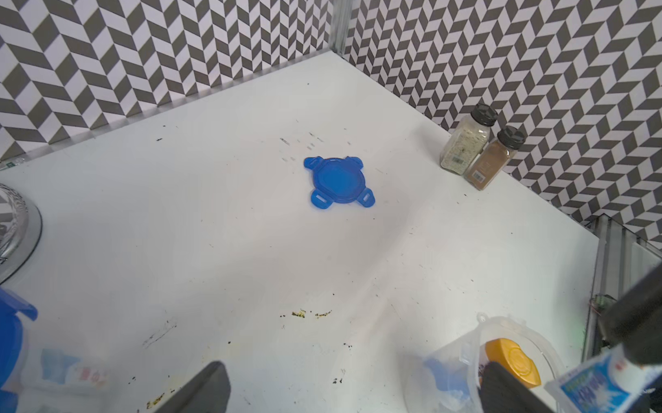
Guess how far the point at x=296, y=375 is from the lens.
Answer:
279 millimetres
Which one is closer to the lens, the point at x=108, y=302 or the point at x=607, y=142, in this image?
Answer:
the point at x=108, y=302
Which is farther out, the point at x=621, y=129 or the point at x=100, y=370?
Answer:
the point at x=621, y=129
